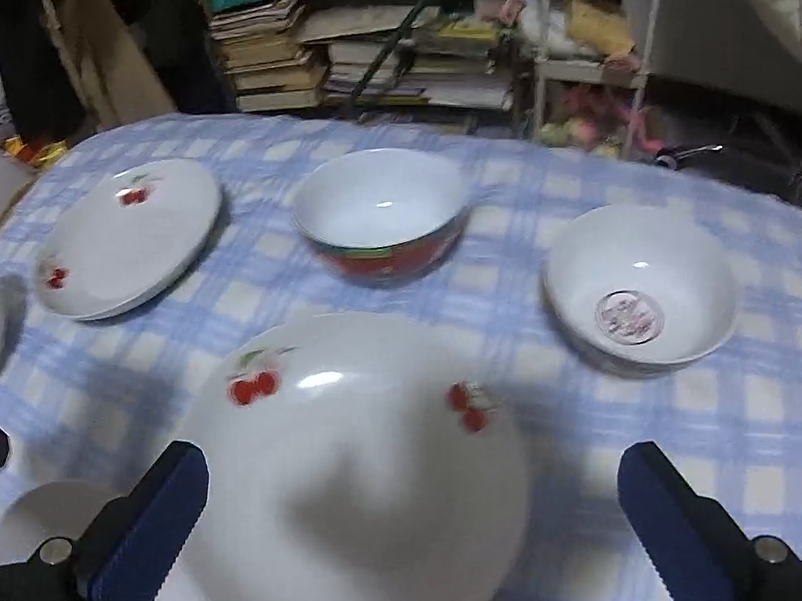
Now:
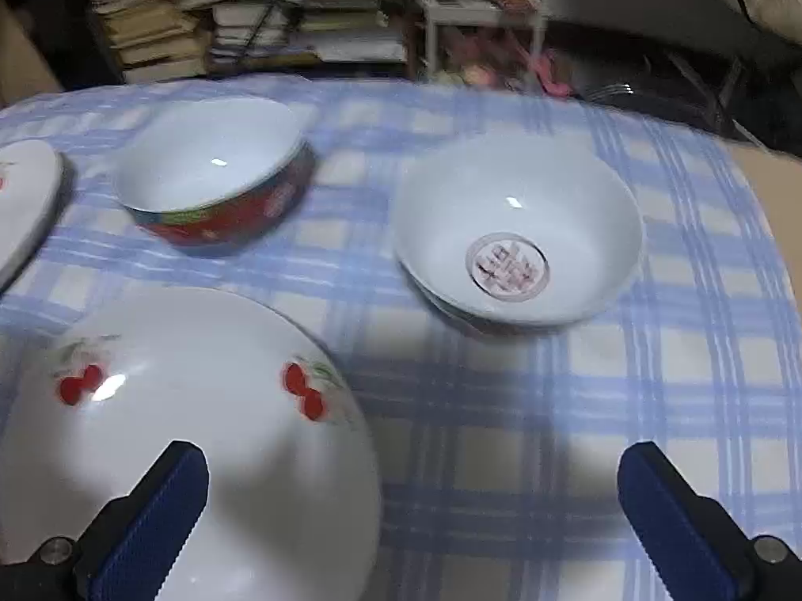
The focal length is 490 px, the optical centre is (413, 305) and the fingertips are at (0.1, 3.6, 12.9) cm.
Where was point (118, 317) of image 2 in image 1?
[300, 333]
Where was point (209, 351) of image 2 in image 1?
[380, 369]
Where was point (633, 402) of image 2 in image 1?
[721, 434]
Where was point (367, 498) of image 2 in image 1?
[516, 498]
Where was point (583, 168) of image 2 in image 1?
[691, 236]
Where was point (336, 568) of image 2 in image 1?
[485, 553]
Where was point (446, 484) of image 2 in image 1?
[574, 491]
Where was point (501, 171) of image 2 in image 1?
[627, 236]
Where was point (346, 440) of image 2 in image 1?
[499, 451]
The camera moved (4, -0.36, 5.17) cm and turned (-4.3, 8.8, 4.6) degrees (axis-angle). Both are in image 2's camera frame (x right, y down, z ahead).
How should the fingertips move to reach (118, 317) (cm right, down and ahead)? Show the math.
Same point in image 1: (300, 333)
Lens distortion: too large to triangulate
Depth ≈ 21.4 cm
Right of the camera ≈ -14.8 cm
Down from the camera ≈ 0.6 cm
From the fingertips = (right, down, depth) − fingertips = (-14.8, 0.6, 21.4) − (0.1, 3.6, 12.9) = (-14.9, -3.0, 8.5) cm
Would closing now pinch that exact spot? no
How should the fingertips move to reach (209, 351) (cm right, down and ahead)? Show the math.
Same point in image 1: (380, 369)
Lens distortion: too large to triangulate
Depth ≈ 22.6 cm
Right of the camera ≈ -10.0 cm
Down from the camera ≈ 2.3 cm
From the fingertips = (right, down, depth) − fingertips = (-10.0, 2.3, 22.6) − (0.1, 3.6, 12.9) = (-10.1, -1.3, 9.7) cm
Would closing now pinch that exact spot? no
